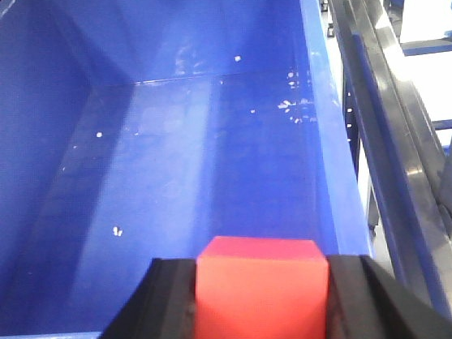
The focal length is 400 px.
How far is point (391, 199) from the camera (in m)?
0.456
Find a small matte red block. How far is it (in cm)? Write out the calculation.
Pixel: (262, 288)
Endpoints: (197, 309), (325, 312)
Apparent span = sqrt((325 - 197)^2 + (312 - 309)^2) = 128 px
Actual span: about 3.2 cm
Distance from the camera = focal length * actual span / apparent span = 400 * 3.2 / 128 = 10.0 cm
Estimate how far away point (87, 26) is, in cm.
53.8
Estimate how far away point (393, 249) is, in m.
0.431
